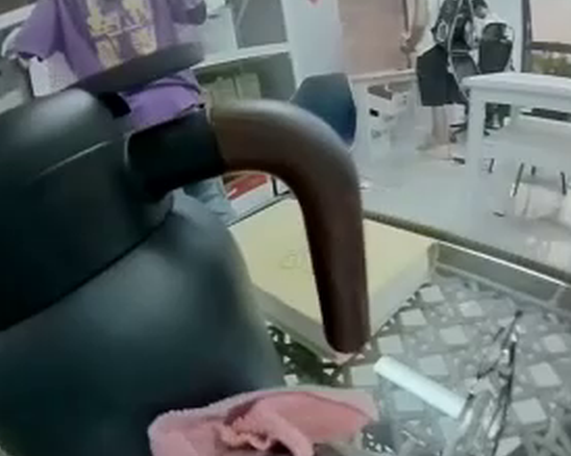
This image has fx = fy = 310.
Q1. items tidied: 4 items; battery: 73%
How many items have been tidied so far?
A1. 4 items

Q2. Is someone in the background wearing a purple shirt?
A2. Yes, a person at the upper left is wearing a purple shirt.

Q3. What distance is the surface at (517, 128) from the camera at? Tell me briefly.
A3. Looking through the camera, the surface at (517, 128) is about 42.9 inches away.

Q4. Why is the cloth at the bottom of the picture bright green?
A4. The cloth at the bottom isn't green; it's pink.

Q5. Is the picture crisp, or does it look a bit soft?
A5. It looks rather soft and blurry, with a bright, washed-out background.

